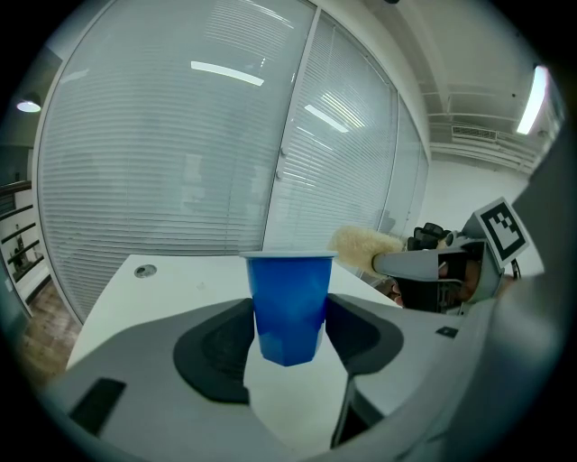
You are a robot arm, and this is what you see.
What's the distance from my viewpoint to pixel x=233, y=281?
34.1 cm.
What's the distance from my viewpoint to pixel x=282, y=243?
62.8 cm.
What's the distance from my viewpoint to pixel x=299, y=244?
68.4 cm.
